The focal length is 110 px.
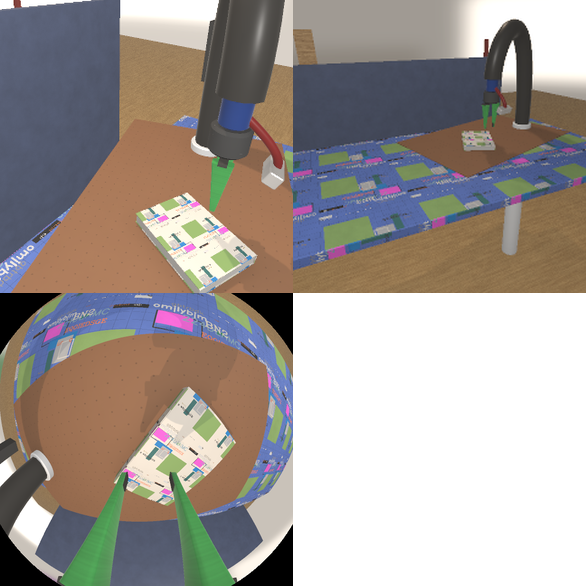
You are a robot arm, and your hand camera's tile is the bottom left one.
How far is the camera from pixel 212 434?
128mm

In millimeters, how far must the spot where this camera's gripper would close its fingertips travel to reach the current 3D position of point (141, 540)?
531

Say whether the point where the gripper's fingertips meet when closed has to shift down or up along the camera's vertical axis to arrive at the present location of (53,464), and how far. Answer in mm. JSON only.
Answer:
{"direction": "down", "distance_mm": 28}

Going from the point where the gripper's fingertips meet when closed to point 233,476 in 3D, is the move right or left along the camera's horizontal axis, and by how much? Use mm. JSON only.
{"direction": "right", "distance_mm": 224}

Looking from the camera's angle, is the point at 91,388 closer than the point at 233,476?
Yes

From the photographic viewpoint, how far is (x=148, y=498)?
0.585 ft

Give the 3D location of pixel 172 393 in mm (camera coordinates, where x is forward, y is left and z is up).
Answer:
(129, -35, 62)

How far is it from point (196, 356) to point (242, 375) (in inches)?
3.95

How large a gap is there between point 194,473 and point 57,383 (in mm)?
279

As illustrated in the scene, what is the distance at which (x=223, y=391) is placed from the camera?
0.122 metres

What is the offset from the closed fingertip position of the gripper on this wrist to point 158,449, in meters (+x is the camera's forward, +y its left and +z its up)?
(0.038, -0.013, 0.022)

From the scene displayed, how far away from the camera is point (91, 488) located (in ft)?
0.669

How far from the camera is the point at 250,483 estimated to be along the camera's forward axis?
221mm

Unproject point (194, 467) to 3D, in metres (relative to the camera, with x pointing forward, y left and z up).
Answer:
(0.150, -0.075, -0.044)

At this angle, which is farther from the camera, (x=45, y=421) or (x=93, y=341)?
(x=45, y=421)

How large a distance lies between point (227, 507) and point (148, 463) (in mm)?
411

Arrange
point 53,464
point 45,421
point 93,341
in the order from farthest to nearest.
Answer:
point 53,464, point 45,421, point 93,341

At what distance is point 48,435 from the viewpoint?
154 millimetres

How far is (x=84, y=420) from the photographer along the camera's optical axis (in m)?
0.143

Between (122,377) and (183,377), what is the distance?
0.082m

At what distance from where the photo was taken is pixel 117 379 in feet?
0.399

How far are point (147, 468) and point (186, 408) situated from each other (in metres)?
0.098

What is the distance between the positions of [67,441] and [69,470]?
0.077 metres

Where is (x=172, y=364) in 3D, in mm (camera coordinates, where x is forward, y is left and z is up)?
(113, -35, 100)

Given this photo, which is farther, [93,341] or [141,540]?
[141,540]

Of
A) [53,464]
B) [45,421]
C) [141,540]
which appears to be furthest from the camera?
[141,540]

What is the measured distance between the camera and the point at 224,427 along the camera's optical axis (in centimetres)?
12.4
